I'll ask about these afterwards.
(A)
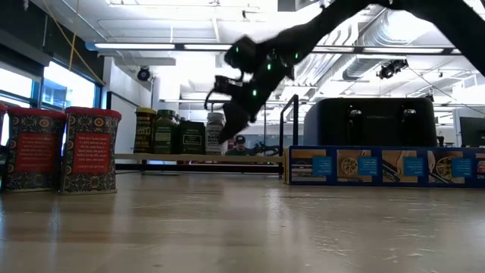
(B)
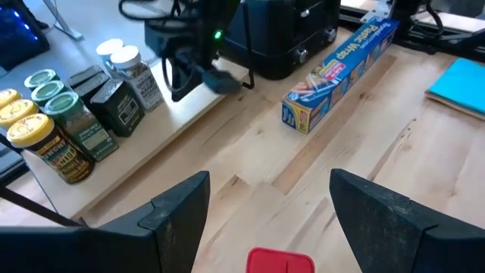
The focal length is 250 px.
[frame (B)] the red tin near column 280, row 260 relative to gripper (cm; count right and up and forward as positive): [+2.5, -13.9, +8.8]
